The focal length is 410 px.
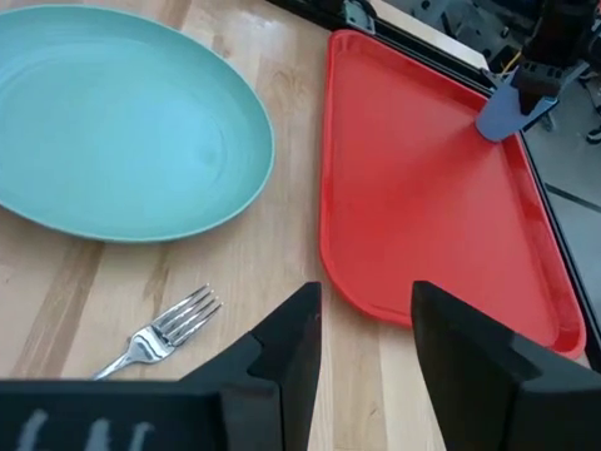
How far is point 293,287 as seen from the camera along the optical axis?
34.5 cm

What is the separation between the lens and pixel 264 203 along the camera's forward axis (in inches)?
14.97

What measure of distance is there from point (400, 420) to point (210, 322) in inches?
6.71

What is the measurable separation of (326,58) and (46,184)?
35.7 cm

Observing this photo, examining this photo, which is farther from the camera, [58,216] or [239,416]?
[58,216]

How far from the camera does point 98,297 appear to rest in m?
0.28

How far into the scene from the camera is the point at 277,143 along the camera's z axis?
428 millimetres

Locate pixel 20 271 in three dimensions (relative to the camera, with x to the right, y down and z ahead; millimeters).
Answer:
(-179, 30, 269)

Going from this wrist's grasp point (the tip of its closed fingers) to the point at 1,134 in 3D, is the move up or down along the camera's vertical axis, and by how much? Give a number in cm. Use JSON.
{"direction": "up", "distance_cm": 8.4}

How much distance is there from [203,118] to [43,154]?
0.14 m

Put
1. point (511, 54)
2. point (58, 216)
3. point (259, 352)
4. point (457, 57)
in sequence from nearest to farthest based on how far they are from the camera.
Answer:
point (259, 352) → point (58, 216) → point (457, 57) → point (511, 54)

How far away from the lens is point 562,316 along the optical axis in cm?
46.4

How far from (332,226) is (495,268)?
21.9 centimetres

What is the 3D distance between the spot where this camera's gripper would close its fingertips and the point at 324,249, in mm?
244

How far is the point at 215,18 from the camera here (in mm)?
496

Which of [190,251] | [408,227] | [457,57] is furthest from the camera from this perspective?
[457,57]

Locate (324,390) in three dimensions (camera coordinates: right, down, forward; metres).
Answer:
(0.019, 0.127, 0.309)

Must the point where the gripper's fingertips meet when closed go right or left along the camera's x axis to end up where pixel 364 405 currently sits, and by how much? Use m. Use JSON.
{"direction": "right", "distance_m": 0.034}

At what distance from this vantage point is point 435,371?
0.09 m

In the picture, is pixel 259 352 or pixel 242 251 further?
pixel 242 251

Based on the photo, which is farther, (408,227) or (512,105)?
(512,105)

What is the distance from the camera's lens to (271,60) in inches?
19.61

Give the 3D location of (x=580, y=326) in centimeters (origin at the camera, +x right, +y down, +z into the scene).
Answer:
(32.5, 11.7, 44.4)

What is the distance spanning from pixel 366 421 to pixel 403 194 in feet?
0.84

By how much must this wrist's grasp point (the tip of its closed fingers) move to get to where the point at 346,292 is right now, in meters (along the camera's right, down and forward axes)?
(0.021, 0.037, 0.230)

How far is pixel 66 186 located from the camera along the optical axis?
11.99 inches

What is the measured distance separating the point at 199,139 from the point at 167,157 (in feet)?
0.12
